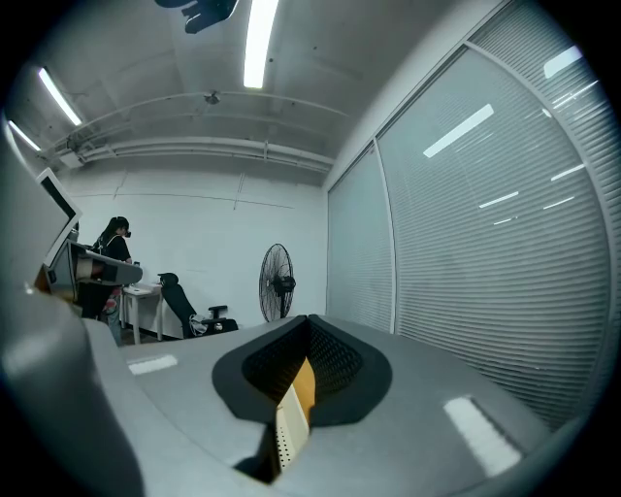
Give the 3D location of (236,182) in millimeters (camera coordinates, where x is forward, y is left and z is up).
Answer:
(1968, 1103, 937)

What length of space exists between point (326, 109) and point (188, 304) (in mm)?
2757

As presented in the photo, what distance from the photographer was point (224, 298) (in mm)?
1647

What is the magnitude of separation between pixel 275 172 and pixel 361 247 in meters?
1.811

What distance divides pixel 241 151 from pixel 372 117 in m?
1.614

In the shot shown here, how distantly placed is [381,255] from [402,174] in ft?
1.949

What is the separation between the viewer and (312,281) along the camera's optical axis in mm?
1957

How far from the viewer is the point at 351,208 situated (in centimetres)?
144.8

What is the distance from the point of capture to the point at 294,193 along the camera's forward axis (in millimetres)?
2187

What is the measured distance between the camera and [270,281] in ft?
4.455

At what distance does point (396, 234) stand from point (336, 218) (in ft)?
3.083

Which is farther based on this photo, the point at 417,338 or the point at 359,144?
the point at 359,144

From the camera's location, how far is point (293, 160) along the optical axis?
185.1 cm

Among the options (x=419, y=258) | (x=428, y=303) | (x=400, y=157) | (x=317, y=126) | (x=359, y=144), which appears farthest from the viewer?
(x=317, y=126)

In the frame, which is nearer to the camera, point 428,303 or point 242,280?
point 428,303

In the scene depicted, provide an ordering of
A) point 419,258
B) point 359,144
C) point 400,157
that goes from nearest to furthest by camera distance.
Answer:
point 419,258 < point 400,157 < point 359,144

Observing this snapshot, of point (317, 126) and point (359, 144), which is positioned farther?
point (317, 126)

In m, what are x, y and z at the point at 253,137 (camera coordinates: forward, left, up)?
(1.859, 0.856, 1.647)

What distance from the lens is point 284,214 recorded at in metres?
2.077

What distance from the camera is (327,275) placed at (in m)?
1.852

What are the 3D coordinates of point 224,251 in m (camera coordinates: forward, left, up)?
(1.759, 1.114, -0.082)

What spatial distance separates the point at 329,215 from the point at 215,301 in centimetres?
186.2

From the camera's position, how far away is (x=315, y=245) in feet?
6.836
